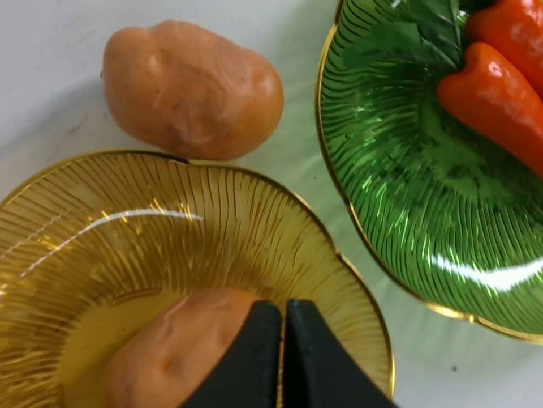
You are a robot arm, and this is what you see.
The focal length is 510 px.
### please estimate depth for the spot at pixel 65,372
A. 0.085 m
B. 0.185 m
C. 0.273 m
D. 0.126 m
C

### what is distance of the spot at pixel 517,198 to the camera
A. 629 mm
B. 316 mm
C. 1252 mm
B

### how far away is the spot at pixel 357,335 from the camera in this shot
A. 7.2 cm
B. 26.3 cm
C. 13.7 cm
B

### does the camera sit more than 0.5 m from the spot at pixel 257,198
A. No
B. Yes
A

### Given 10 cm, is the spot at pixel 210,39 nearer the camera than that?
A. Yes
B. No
B

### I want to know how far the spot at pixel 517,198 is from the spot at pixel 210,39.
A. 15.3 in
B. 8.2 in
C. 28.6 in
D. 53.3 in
B

